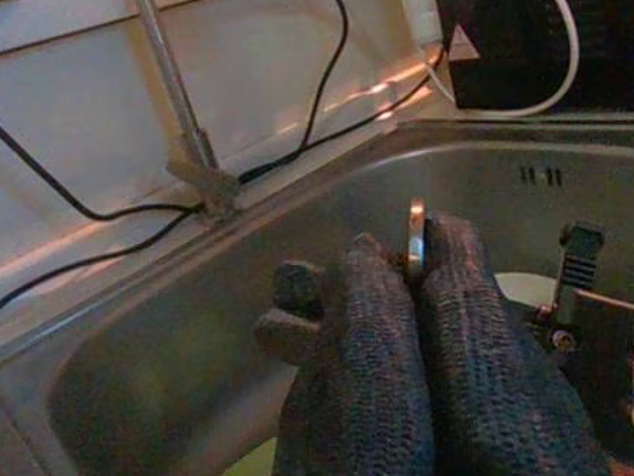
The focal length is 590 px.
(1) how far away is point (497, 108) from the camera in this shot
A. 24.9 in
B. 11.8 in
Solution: A
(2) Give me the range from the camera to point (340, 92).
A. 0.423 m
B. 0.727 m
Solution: B
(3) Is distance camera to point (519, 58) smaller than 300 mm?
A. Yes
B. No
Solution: B
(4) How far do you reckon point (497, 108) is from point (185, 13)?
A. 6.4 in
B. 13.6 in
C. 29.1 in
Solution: B
